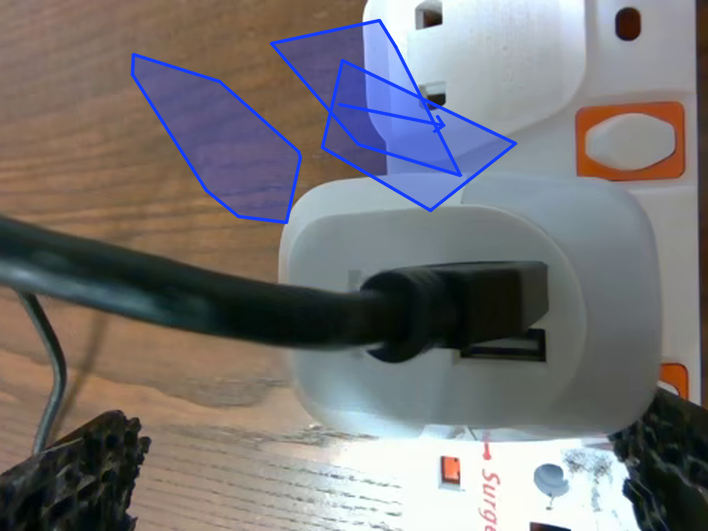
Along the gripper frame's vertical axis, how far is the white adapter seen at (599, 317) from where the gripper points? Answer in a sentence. The up/down move of the end effector in its own frame that lines it up with the white adapter seen at (599, 317) is 1.4 in up.
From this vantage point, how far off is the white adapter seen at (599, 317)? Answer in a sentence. Measured from the camera, the white adapter seen at (599, 317) is 2.7 in away.
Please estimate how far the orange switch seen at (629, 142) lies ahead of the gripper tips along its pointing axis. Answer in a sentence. In the pointing direction, the distance still to close between the jaws and the orange switch seen at (629, 142) is 1.0 in.
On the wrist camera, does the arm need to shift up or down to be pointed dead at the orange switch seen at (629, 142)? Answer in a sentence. As shown by the wrist cam, the gripper reaches the orange switch seen at (629, 142) in aim by moving up.
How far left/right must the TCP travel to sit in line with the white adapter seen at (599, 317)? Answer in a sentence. The left/right gap between the gripper fingers and the white adapter seen at (599, 317) measures 1.4 in to the right.
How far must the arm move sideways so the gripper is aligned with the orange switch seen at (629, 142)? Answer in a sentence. The left/right displacement of the orange switch seen at (629, 142) relative to the tool tip is 2.2 in to the right.
